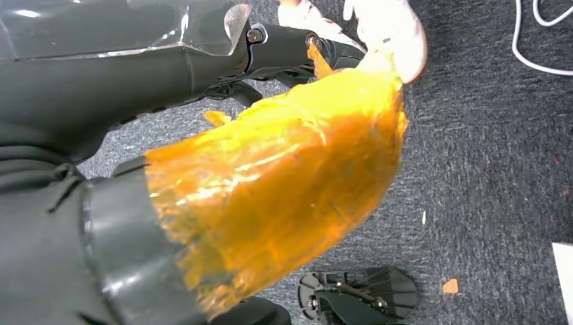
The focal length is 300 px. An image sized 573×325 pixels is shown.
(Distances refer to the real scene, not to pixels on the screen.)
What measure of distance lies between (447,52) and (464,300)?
1.720 feet

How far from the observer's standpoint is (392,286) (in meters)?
0.62

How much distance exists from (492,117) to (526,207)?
0.19m

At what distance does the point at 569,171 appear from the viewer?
54.0cm

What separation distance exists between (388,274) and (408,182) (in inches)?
7.89

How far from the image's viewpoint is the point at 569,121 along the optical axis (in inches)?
21.75

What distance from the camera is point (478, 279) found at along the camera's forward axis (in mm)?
571

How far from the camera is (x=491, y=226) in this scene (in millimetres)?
577

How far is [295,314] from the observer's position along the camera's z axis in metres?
0.71

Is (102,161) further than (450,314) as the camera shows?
Yes

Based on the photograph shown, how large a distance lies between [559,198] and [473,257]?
0.606ft

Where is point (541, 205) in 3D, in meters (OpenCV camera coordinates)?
(0.476, 0.080, 0.548)

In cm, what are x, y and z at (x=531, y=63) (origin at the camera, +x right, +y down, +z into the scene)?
(49.4, -20.0, 59.6)

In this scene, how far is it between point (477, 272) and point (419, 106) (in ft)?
1.19

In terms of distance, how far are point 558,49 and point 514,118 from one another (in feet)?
0.51

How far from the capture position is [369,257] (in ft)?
2.17

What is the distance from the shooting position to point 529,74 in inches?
23.39

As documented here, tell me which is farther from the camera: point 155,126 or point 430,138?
point 155,126

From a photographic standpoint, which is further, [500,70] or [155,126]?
[155,126]

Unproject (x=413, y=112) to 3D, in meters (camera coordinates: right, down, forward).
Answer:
(0.287, -0.113, 0.678)

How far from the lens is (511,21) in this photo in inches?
24.61
